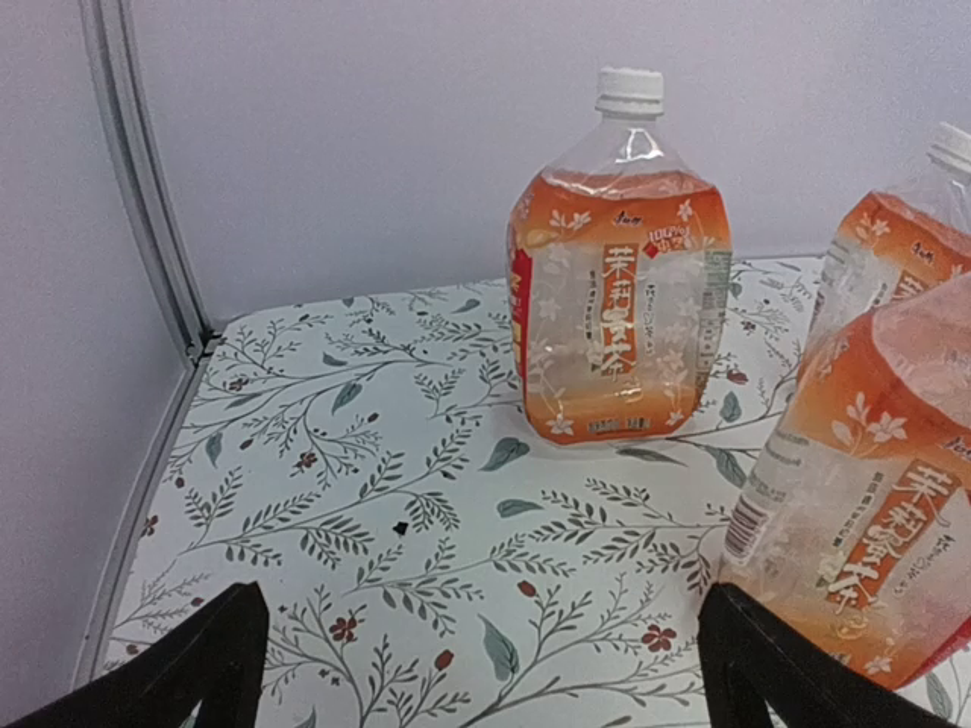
Does a band rising from the image's bottom edge touch the white cap at (631, 91) before it touches the bottle at (618, 241)?
=> No.
After a quarter turn clockwise of the image, which of the white cap at (631, 91) or the bottle at (618, 241) lies closer to the left edge?
=> The bottle.
